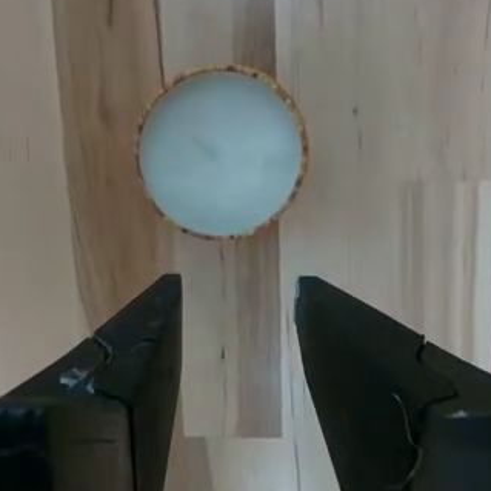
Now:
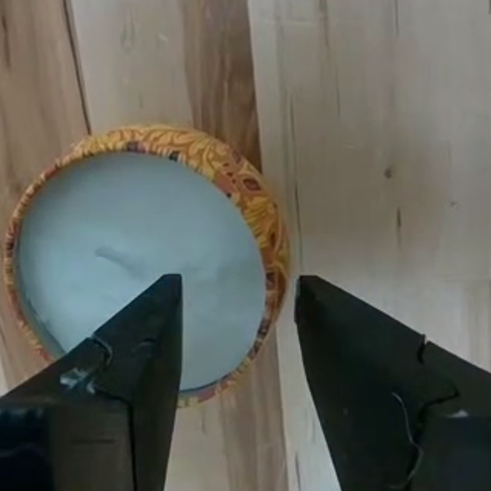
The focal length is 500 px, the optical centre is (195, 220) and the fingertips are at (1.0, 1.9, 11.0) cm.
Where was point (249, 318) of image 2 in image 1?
[283, 188]
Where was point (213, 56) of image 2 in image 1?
[250, 33]
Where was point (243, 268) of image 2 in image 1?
[285, 156]
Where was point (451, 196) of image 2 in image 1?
[391, 125]
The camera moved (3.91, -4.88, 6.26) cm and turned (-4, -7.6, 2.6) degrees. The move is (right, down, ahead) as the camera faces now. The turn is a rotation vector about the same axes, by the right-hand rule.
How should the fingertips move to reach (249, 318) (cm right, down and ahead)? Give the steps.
Same point in image 1: (283, 188)
Lens distortion: small
With the camera's turn undone = (283, 188) rotated by (4, 7.6, -2.6) degrees = (352, 145)
Disparity in y = 145 - 318 = -173 px
Pixels from centre = 145 - 220 = -75 px
Depth = (focal length * move down - pixels from centre * move ahead) / disparity = (500 * (-4.88) - (-75) * 6.26) / (-173) = (-2440 - (-469.5)) / (-173) = -1970.5 / (-173) = 11.4 cm
Right of the camera = (x - centre x) * depth / focal length = (249 - 195) * 11.4 / 500 = 1.2 cm
Down from the camera = (y - centre y) * depth / focal length = (318 - 220) * 11.4 / 500 = 2.2 cm
Offset = (right, down, depth) - fingertips = (1.2, 2.2, 11.4) - (1.0, 1.9, 11.0) = (0.2, 0.3, 0.4) cm
Between the fingers? yes
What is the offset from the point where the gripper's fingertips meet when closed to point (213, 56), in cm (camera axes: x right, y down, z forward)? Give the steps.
Same point in image 1: (250, 33)
Lens distortion: small
With the camera's turn undone = (250, 33) rotated by (4, 7.6, -2.6) degrees = (311, -17)
Disparity in x = 311 - 213 = 98 px
Pixels from centre = 311 - 195 = 116 px
Depth = (focal length * move right - pixels from centre * move ahead) / disparity = (500 * 3.91 - 116 * 6.26) / 98 = (1955 - 726.16) / 98 = 1228.84 / 98 = 12.5 cm
Right of the camera = (x - centre x) * depth / focal length = (213 - 195) * 12.5 / 500 = 0.5 cm
Down from the camera = (y - centre y) * depth / focal length = (56 - 220) * 12.5 / 500 = -4.1 cm
Offset = (right, down, depth) - fingertips = (0.5, -4.1, 12.5) - (1.0, 1.9, 11.0) = (-0.5, -6.0, 1.5) cm
Between the fingers? no
